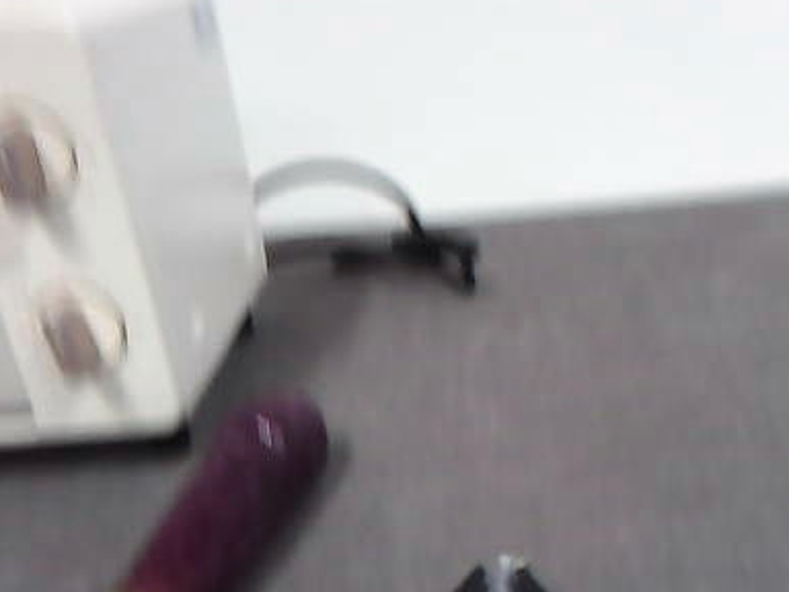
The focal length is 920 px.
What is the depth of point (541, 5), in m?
0.716
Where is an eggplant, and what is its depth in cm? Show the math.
Pixel: (214, 535)
Edge pixels: (158, 525), (245, 584)
Apparent size = √((245 - 158)² + (584 - 525)²) = 105 px
Real size ≈ 3.8 cm
Distance from the camera = focal length · real size / apparent size = 920 · 3.8 / 105 = 33.3 cm
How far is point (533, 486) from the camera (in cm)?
40.9
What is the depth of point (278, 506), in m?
0.372
